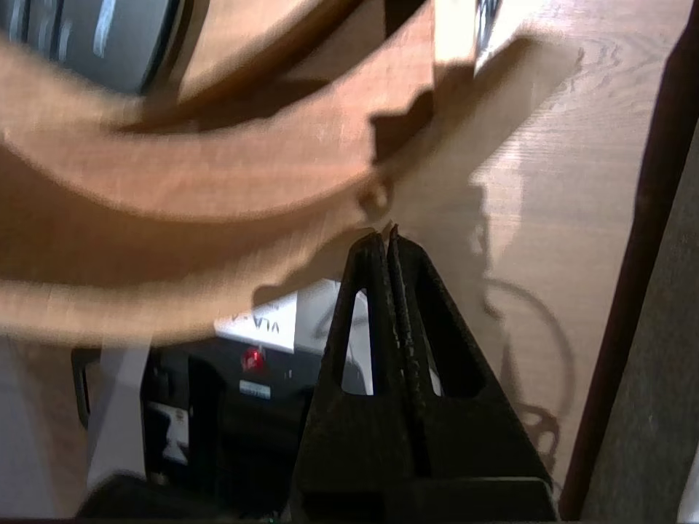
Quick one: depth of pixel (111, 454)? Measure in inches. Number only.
27.1

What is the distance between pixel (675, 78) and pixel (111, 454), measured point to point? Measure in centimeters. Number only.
93.2

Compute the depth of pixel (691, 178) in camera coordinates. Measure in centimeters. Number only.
50.3

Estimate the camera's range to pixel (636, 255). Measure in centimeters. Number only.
67.5

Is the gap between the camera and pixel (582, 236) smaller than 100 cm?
yes

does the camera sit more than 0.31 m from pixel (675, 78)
yes

